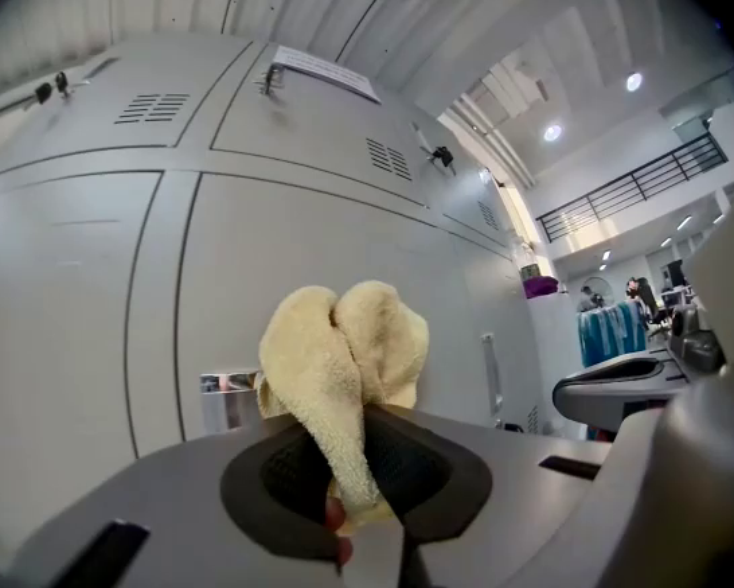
Q1. nearer the camera? the yellow cloth at (347, 353) or pixel (338, 124)
A1. The yellow cloth at (347, 353).

Q2. Of pixel (523, 202) and pixel (198, 280), which is a longer way from the camera?
A2. Pixel (523, 202).

Q3. I need to know if pixel (507, 303) is closer than 29 inches to the camera.
A3. Yep.

Q4. Between the yellow cloth at (347, 353) and pixel (198, 280), what's the distance (inches)? No need to be exact.
A4. Roughly 4 inches.

